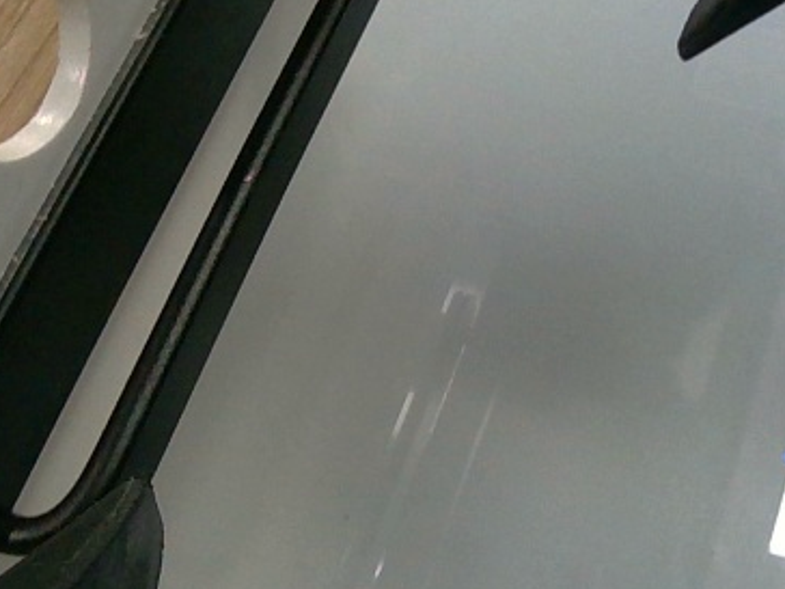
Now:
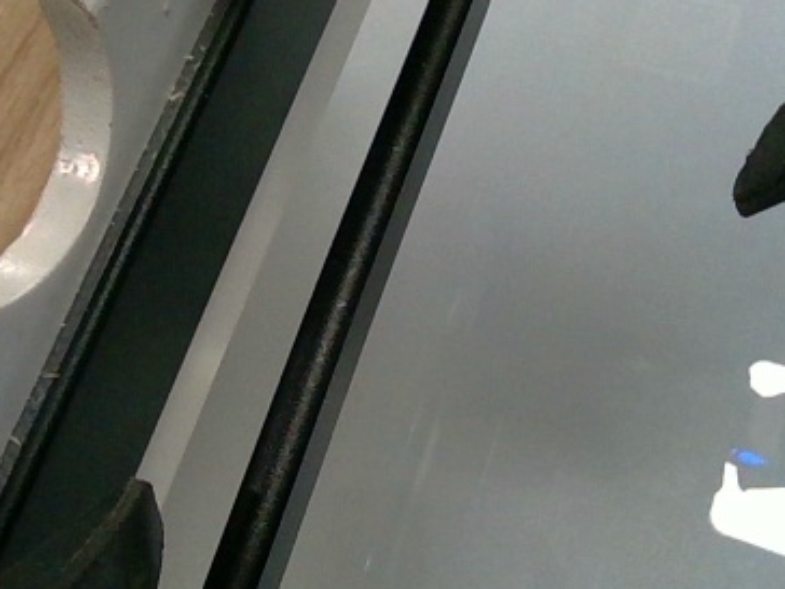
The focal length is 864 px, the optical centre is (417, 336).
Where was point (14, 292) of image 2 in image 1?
[19, 153]
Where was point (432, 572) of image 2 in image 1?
[396, 485]
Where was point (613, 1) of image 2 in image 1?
[585, 4]
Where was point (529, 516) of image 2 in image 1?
[482, 440]
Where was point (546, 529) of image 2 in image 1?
[497, 452]
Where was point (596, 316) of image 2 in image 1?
[552, 272]
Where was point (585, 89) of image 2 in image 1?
[555, 80]
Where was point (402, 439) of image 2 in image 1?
[378, 374]
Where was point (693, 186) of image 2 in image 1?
[645, 162]
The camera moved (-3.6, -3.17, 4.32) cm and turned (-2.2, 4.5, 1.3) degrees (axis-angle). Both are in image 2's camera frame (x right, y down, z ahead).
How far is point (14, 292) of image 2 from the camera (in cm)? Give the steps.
Same point in image 1: (19, 153)
Lens distortion: small
Corrected for the turn = (19, 153) rotated by (2.2, -4.5, -1.3) degrees = (-75, 120)
Disparity in y = 120 - 292 = -172 px
Pixels from centre = 120 - 336 = -216 px
Depth = (focal length * move down - pixels from centre * move ahead) / disparity = (864 * (-3.17) - (-216) * 4.32) / (-172) = (-2738.88 - (-933.12)) / (-172) = -1805.76 / (-172) = 10.5 cm
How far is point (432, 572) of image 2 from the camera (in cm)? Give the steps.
Same point in image 1: (396, 485)
Lens distortion: small
Corrected for the turn = (396, 485) rotated by (2.2, -4.5, -1.3) degrees = (331, 453)
Disparity in y = 453 - 572 = -119 px
Pixels from centre = 453 - 336 = 117 px
Depth = (focal length * move down - pixels from centre * move ahead) / disparity = (864 * (-3.17) - 117 * 4.32) / (-119) = (-2738.88 - 505.44) / (-119) = -3244.32 / (-119) = 27.3 cm
